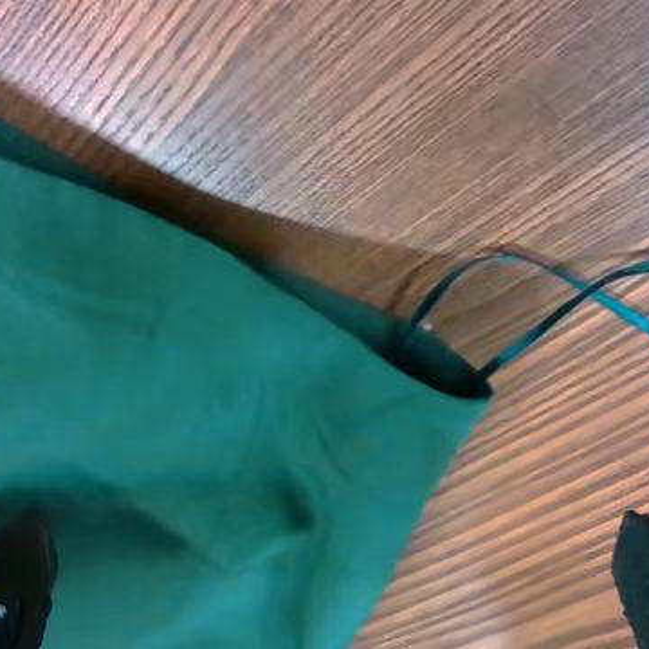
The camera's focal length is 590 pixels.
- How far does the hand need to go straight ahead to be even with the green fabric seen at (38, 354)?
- Roughly 0.111 m ahead of the tips.
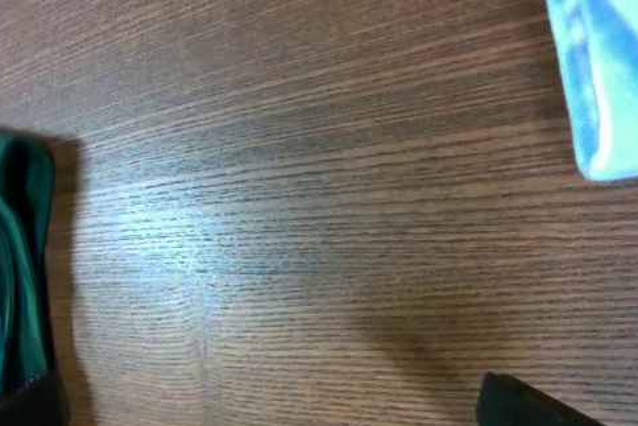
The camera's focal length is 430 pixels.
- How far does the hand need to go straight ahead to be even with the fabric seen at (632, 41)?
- Roughly 0.026 m ahead of the tips.
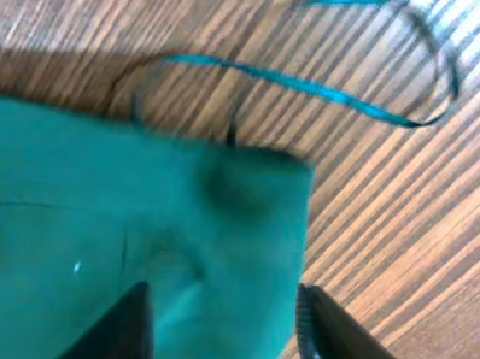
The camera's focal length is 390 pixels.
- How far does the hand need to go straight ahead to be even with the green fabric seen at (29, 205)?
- Roughly 0.032 m ahead of the tips.
